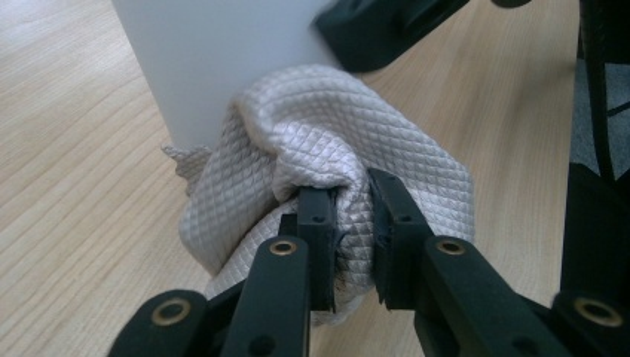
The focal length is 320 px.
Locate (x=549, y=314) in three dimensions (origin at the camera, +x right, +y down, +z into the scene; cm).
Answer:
(4.1, 2.4, 5.6)

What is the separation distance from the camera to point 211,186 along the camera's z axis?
0.089m

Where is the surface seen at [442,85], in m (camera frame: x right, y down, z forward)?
(0.089, -0.066, 0.226)

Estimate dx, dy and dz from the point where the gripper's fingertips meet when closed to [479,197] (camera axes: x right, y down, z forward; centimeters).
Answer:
(8.2, 0.3, 6.5)

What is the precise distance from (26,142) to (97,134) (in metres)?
0.034

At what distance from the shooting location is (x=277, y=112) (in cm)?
9.0

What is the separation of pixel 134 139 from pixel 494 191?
204 millimetres

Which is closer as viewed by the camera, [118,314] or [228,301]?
[228,301]

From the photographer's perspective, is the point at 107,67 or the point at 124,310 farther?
the point at 107,67

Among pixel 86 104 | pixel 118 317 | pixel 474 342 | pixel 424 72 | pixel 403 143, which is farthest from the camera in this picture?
pixel 424 72

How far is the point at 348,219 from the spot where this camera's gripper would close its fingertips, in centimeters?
2.9

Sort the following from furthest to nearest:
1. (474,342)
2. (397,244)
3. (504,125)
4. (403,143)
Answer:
(504,125) → (403,143) → (397,244) → (474,342)

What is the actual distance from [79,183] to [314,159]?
0.140 meters

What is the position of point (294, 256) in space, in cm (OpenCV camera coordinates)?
(-0.4, 1.6, 6.5)

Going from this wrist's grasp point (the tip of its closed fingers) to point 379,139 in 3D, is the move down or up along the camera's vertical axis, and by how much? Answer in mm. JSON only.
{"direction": "up", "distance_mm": 19}

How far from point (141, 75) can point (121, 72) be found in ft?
0.044

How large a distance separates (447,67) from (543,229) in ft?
0.426

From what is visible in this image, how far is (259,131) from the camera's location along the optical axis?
88 millimetres

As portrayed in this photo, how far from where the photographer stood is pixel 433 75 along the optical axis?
0.232m

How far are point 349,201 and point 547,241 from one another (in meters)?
0.143

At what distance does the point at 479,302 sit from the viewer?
0.052 m

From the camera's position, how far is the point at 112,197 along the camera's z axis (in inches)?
6.24

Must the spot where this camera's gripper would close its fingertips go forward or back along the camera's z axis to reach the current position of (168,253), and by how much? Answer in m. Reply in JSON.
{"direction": "forward", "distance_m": 0.033}

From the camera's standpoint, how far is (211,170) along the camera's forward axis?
0.090m

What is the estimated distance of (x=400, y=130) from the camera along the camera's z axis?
9.2cm

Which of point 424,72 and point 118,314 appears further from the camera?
point 424,72

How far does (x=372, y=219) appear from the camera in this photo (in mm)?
86
